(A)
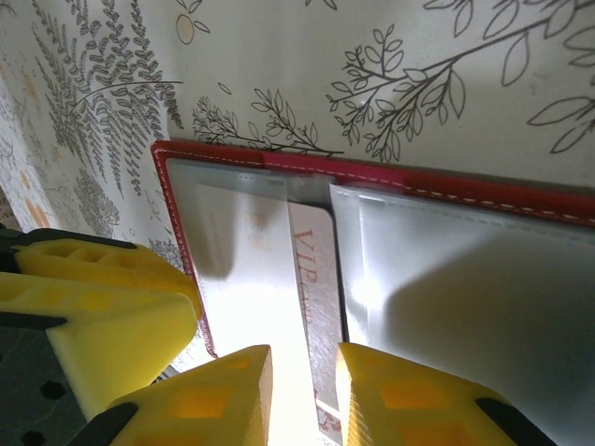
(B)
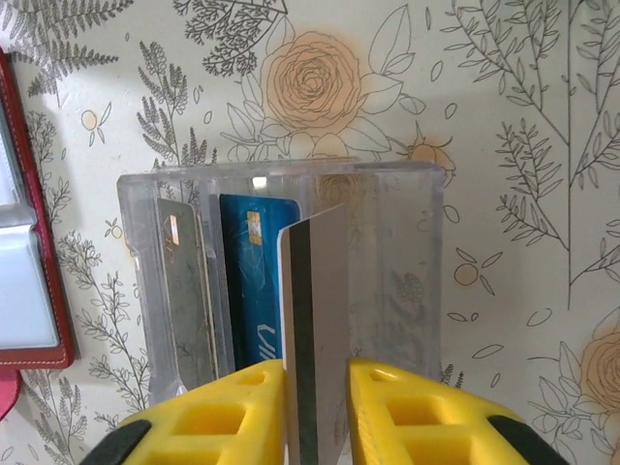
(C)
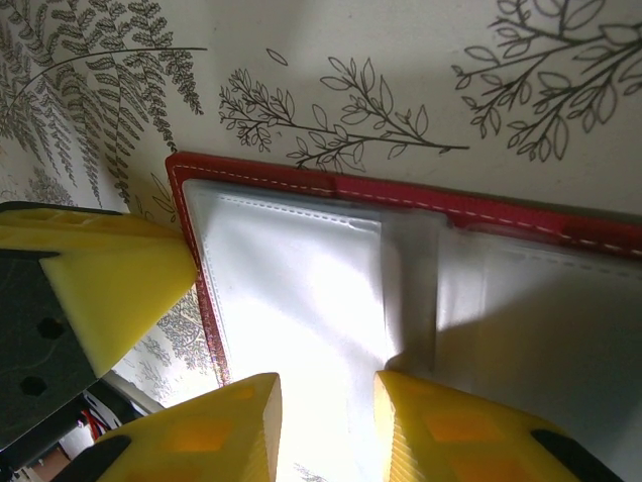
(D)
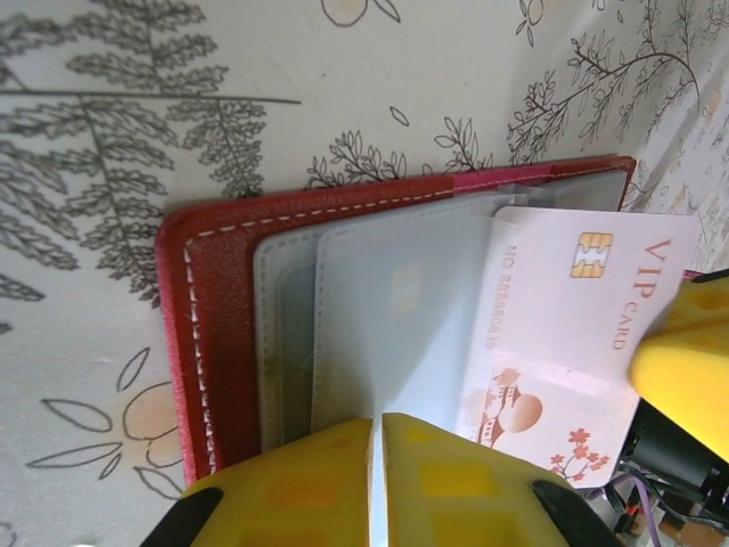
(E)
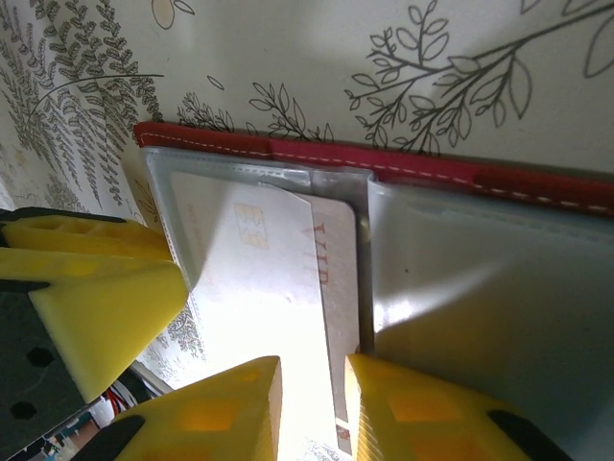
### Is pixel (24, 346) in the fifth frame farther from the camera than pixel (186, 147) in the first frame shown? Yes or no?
no

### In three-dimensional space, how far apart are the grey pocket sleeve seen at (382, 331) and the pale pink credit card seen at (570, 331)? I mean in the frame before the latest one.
roughly 5.6 centimetres

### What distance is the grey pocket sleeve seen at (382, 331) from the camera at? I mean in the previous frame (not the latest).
roughly 9.0 centimetres

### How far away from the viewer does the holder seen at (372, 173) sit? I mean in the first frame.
roughly 8.0 centimetres

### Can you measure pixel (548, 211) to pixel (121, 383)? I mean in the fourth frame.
roughly 9.2 centimetres

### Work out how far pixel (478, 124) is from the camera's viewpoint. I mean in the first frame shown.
roughly 6.3 centimetres

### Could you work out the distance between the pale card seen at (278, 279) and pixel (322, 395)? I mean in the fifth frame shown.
roughly 4.2 centimetres

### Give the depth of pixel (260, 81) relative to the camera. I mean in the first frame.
roughly 9.3 centimetres

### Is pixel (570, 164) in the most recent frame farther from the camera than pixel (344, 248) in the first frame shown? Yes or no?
no

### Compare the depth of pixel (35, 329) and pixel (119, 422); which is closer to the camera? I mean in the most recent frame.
pixel (119, 422)

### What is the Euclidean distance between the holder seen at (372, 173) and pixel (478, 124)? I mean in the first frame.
roughly 2.4 centimetres

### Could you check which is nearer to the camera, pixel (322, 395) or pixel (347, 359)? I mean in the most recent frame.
pixel (347, 359)

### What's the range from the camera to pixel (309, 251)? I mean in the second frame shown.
roughly 8.1 centimetres

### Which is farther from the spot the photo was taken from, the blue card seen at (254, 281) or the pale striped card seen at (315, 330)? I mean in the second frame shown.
the blue card

